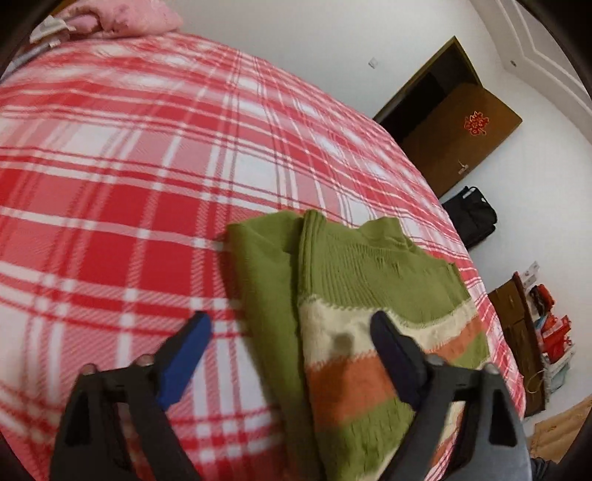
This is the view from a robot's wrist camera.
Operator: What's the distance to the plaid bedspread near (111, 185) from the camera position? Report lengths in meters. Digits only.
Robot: 0.115
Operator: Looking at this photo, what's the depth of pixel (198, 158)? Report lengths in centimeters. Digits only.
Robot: 17.1
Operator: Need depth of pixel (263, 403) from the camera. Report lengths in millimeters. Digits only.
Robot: 102
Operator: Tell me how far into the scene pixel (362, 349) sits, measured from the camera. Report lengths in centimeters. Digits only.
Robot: 12.3
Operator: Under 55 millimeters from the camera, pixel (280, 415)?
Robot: no
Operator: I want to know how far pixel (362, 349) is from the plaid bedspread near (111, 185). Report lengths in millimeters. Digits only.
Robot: 197
